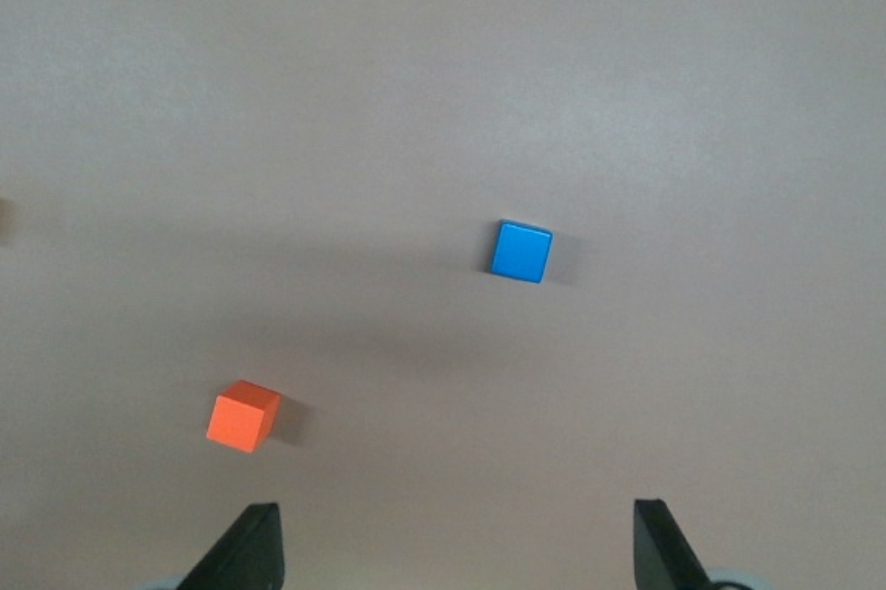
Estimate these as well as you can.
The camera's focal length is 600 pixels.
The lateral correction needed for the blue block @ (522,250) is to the right.
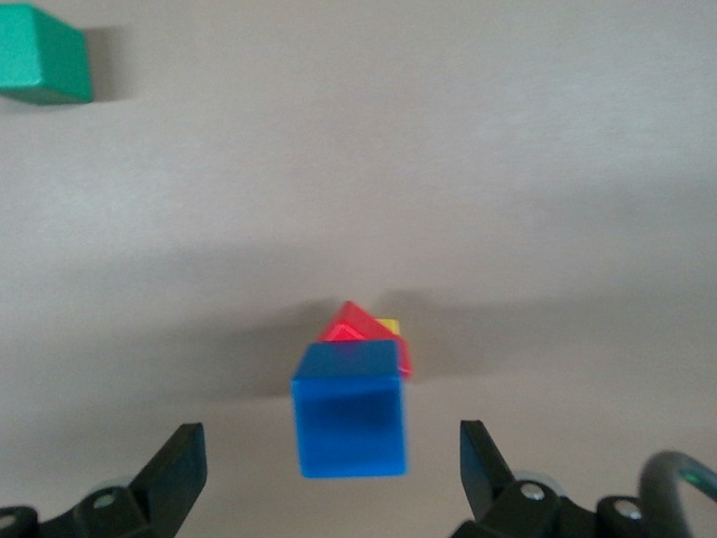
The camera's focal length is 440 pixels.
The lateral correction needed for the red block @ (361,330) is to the right.
